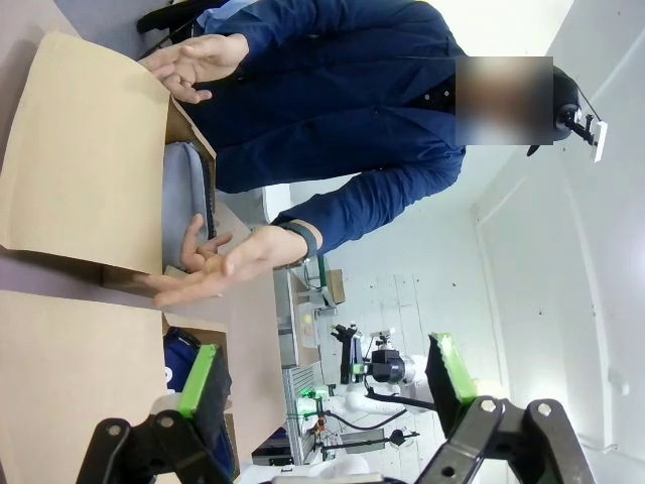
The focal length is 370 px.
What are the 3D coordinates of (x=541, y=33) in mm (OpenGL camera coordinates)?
(1513, 1475, -1893)

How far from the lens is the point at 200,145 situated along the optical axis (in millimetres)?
529

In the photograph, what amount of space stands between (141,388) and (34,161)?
0.736 ft

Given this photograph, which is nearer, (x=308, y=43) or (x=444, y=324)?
(x=308, y=43)

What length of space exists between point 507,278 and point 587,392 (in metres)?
1.443

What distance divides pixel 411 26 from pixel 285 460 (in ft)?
6.934

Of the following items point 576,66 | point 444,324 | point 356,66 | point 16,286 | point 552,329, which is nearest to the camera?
point 16,286

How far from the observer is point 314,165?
0.740 metres

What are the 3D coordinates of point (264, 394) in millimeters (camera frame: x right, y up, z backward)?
(-157, -397, -926)

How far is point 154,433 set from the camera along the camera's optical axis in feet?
0.284

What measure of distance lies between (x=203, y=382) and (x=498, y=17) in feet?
8.440

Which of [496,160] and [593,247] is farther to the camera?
[496,160]

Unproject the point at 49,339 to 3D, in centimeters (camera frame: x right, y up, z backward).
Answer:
(-20.4, -6.9, -21.4)

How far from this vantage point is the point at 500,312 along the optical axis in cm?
338.9

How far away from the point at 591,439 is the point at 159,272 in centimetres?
290.4

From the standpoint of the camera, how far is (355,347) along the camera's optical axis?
87.9cm

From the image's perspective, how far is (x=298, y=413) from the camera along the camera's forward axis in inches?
76.17

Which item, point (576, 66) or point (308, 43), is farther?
point (576, 66)

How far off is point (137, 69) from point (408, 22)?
0.509m

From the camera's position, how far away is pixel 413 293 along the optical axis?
3.728 meters

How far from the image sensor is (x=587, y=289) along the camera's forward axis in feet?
6.772

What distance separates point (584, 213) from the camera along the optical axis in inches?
80.53

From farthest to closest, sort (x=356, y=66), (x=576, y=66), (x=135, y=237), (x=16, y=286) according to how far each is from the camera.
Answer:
(x=576, y=66) > (x=356, y=66) > (x=135, y=237) > (x=16, y=286)
